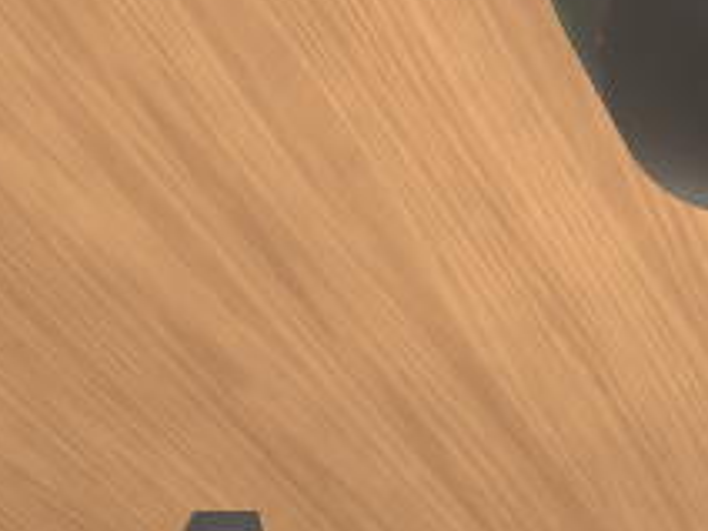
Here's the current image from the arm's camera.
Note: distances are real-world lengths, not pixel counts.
The distance of the spot at (659,265) from the spot at (31,288) is about 7 inches.
In the real scene, the spot at (485,125) and the spot at (171,415) are separated by 5 inches, point to point.
The 3D distance between the spot at (609,462) and the spot at (28,455) comes to 8 inches.
In camera coordinates, the spot at (171,415) has a depth of 11 inches.
